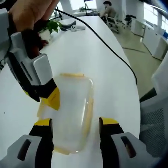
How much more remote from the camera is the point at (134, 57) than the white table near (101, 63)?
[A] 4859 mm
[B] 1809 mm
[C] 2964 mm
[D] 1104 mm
D
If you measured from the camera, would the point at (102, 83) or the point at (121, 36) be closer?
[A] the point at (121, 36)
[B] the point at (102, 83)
B
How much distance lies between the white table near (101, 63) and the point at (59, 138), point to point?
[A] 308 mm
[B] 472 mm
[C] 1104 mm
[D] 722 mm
A
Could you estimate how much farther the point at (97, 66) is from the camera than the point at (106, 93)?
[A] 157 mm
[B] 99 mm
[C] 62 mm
C
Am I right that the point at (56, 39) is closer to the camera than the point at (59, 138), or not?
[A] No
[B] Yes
A
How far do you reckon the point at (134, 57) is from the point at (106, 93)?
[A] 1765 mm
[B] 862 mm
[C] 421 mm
A
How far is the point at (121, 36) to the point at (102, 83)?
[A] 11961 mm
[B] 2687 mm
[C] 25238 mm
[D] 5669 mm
B
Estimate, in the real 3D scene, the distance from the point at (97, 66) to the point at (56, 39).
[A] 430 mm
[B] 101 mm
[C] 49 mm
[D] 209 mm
A
